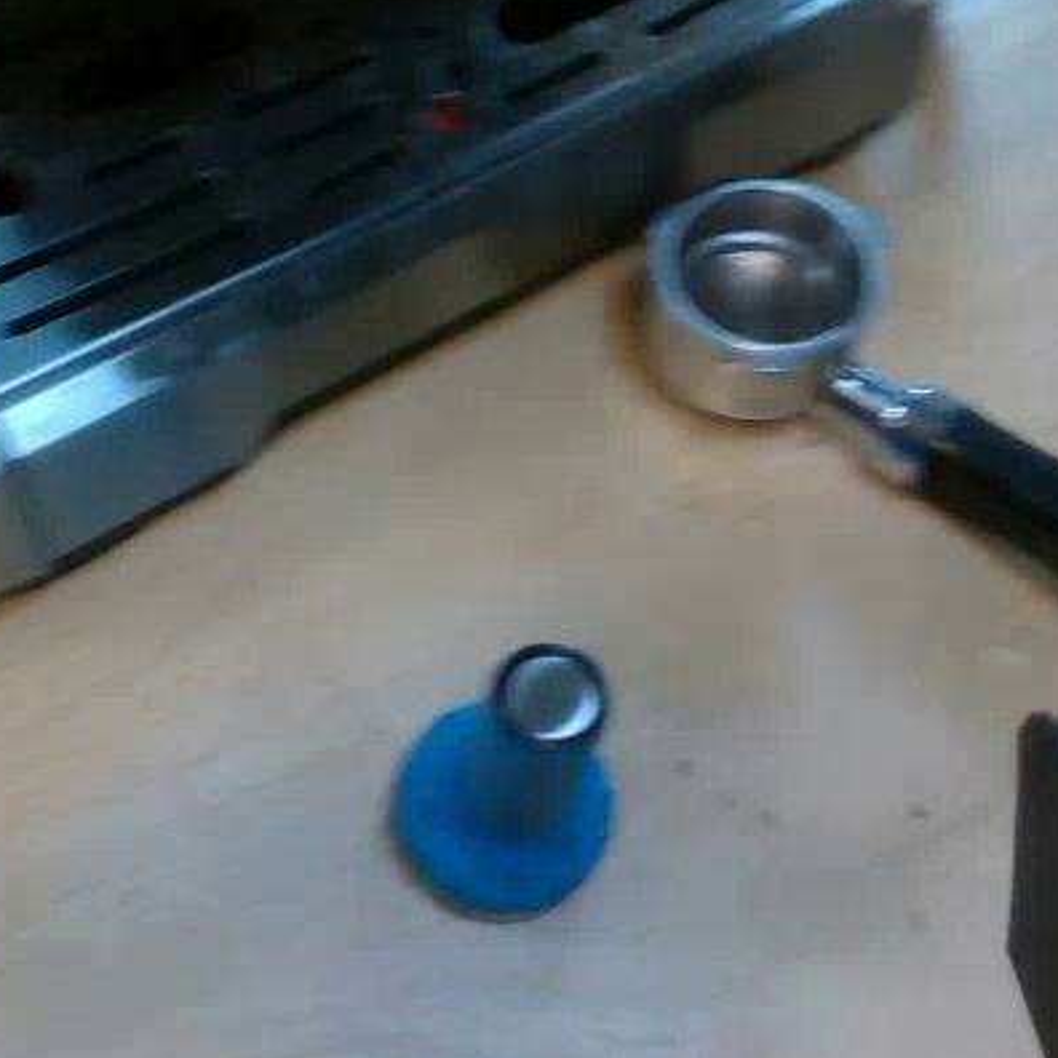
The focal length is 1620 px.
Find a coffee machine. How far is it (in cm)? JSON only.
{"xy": [284, 158], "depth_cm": 40.3}
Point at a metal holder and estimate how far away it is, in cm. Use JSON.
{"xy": [760, 292], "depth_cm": 44.2}
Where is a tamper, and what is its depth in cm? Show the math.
Pixel: (503, 786)
Edges: (392, 789), (611, 778)
Apparent span = sqrt((611 - 392)^2 + (789 - 778)^2) = 219 px
True span: about 5.0 cm
Depth = focal length * true span / apparent span = 1620 * 5.0 / 219 = 37.0 cm
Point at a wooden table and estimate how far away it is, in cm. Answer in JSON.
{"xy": [204, 613], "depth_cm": 39.9}
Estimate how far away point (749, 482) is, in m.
0.436
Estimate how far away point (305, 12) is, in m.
0.429
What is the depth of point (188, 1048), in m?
0.347
